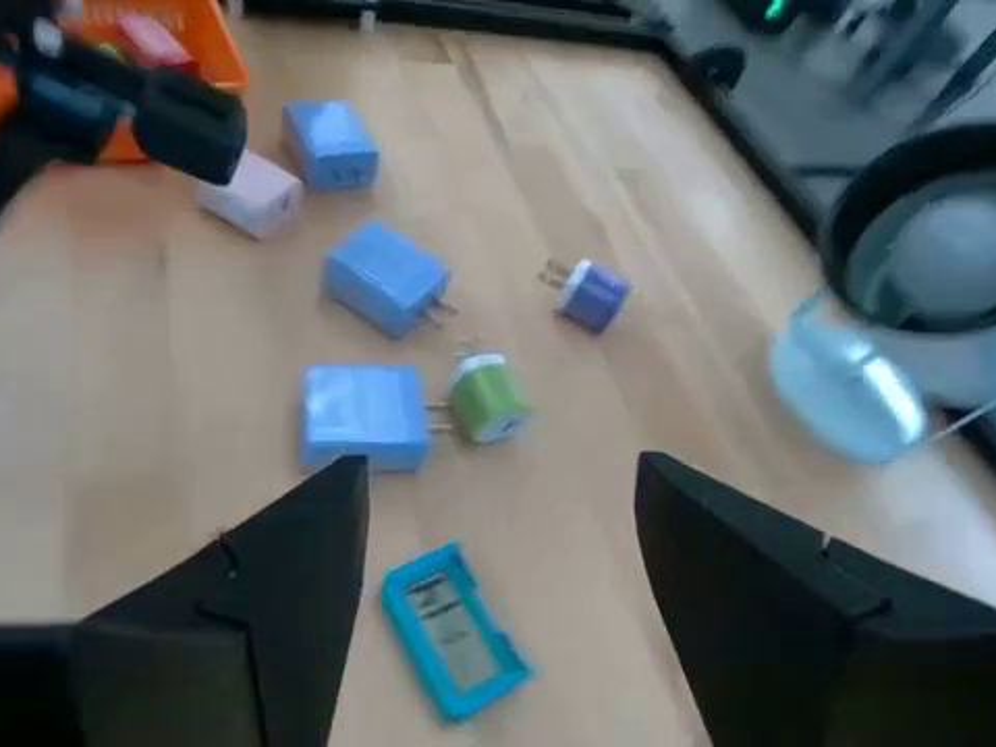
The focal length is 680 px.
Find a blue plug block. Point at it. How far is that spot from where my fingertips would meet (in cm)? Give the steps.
Where the fingertips would meet: at (510, 483), depth ≈ 10.9 cm
Blue plug block: at (335, 148), depth ≈ 41.4 cm
Forward = object depth - fingertip depth = 41.4 - 10.9 = 30.5 cm
Right of the fingertips ≈ -7.8 cm
Down from the fingertips ≈ -15.4 cm
Total distance = √(forward² + right² + down²) = √(30.5² + (-7.8)² + (-15.4)²) = 35.0 cm
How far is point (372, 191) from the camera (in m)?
0.44
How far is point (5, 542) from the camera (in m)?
0.26
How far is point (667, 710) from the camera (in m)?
0.28
